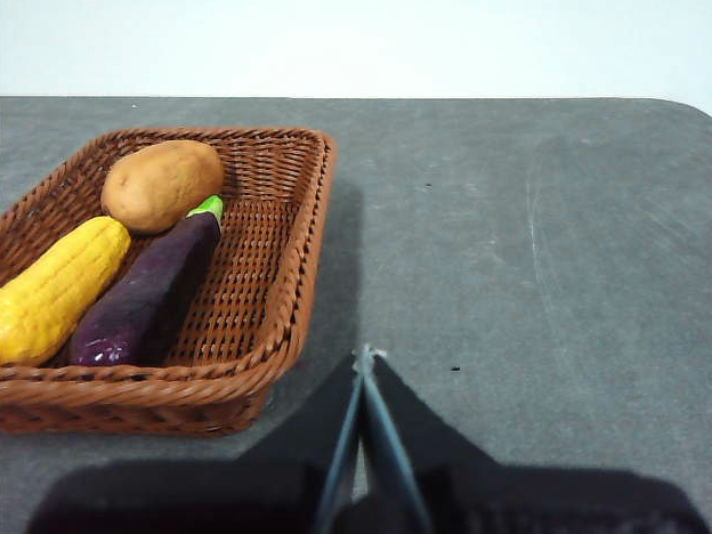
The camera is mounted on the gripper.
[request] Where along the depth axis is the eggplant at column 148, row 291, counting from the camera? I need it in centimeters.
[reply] 27.1 cm
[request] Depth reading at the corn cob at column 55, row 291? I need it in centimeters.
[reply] 27.2 cm
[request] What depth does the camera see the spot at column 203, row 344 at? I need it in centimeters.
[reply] 30.2 cm
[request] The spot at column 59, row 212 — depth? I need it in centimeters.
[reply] 34.7 cm
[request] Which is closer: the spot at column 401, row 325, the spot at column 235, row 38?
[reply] the spot at column 401, row 325
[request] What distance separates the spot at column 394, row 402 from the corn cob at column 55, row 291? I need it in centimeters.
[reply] 23.8 cm
